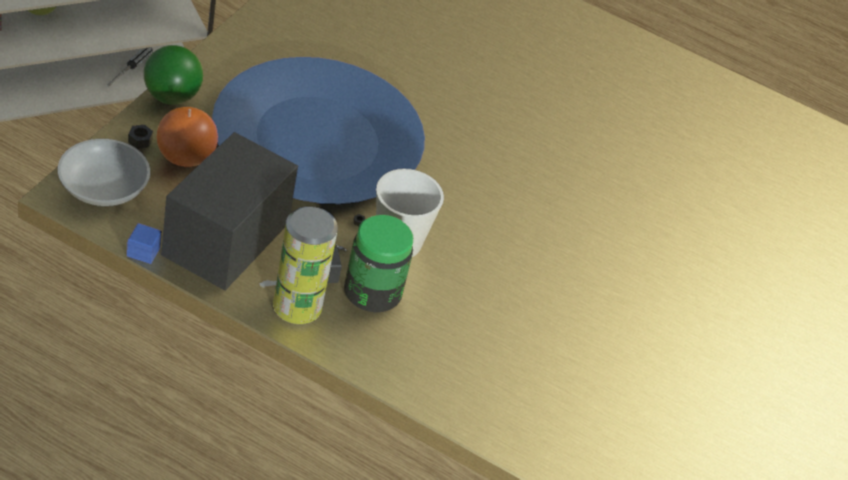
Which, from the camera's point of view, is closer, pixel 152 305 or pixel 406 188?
pixel 406 188

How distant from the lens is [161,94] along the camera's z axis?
1.881 meters

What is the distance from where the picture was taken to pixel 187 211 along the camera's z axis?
1.681 meters

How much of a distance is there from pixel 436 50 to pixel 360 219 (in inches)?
13.30

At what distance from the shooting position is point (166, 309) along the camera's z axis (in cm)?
281.4

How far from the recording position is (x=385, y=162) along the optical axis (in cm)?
190.2

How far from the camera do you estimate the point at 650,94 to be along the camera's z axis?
6.867 feet

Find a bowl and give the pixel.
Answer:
(103, 171)

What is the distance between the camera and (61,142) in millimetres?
3052

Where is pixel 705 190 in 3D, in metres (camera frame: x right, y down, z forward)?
(0.349, -0.061, 1.982)

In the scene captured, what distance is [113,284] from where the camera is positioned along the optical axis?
2832 millimetres

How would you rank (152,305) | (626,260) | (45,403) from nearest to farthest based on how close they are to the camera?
(626,260) < (45,403) < (152,305)

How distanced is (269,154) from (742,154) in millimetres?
645

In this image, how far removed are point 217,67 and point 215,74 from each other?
0.045 feet

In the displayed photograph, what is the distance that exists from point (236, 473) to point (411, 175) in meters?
0.968

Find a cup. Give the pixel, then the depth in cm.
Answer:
(410, 201), 181.9 cm

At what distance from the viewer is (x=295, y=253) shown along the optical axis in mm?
1637

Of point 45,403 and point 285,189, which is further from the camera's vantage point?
point 45,403

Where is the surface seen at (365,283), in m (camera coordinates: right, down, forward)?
(-0.063, 0.047, 1.711)
